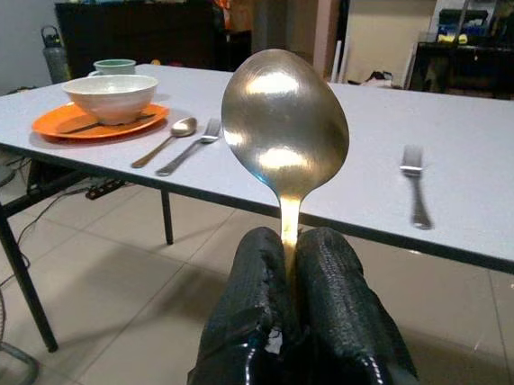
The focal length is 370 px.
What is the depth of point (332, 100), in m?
0.125
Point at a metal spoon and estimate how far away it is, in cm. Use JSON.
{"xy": [284, 134], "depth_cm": 11.8}
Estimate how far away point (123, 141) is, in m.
0.541
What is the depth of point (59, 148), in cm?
51.5
